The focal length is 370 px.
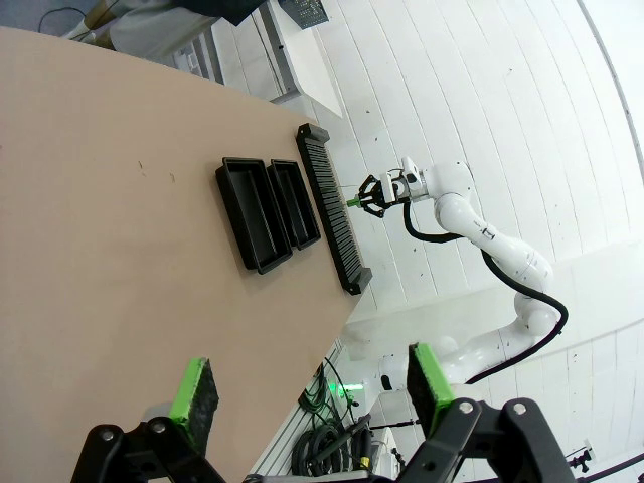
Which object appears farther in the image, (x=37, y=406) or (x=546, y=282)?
(x=546, y=282)

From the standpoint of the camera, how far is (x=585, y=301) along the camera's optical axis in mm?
1753

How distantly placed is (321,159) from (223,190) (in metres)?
0.518

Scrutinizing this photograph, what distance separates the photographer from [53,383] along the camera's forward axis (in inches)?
9.04

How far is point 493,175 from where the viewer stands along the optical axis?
189.9cm

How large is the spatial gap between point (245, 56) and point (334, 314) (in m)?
2.142

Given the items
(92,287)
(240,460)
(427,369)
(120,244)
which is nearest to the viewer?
(427,369)

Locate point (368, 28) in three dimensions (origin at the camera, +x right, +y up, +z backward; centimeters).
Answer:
(29.4, 136.2, -198.6)

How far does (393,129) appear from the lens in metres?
2.043

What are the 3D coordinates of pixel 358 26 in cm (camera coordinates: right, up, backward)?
(23.3, 138.6, -200.2)

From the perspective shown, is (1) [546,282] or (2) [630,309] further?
(2) [630,309]

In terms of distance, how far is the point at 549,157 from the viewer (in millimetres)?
1770

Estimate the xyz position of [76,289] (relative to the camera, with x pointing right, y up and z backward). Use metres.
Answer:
(-0.225, -0.039, -0.281)

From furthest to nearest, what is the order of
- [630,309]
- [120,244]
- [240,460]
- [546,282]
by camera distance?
[630,309], [546,282], [240,460], [120,244]

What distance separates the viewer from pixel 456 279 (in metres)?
2.038

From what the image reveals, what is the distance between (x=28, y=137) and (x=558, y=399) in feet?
8.832

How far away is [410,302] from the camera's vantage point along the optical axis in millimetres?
2141

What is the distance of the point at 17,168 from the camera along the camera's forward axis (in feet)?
0.784

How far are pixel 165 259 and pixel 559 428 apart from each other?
2.657m

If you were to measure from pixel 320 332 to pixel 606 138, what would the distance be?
6.794ft

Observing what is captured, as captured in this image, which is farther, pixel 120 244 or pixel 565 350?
pixel 565 350

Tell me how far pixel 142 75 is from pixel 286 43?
89.6cm

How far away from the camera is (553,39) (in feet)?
5.325
